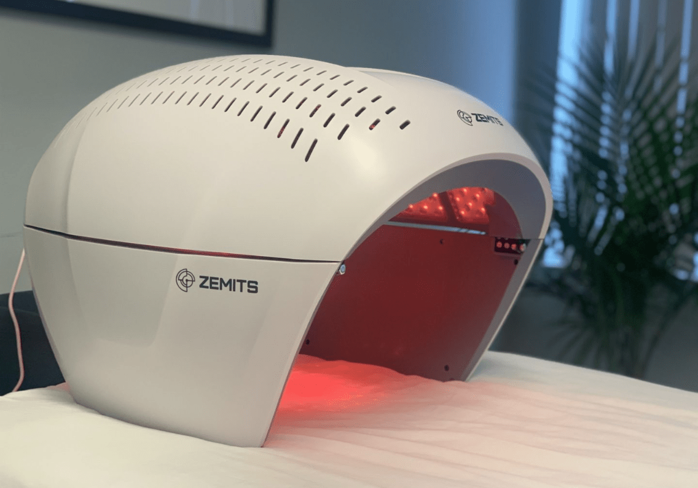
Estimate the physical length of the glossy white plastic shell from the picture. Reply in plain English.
50.0 cm end to end.
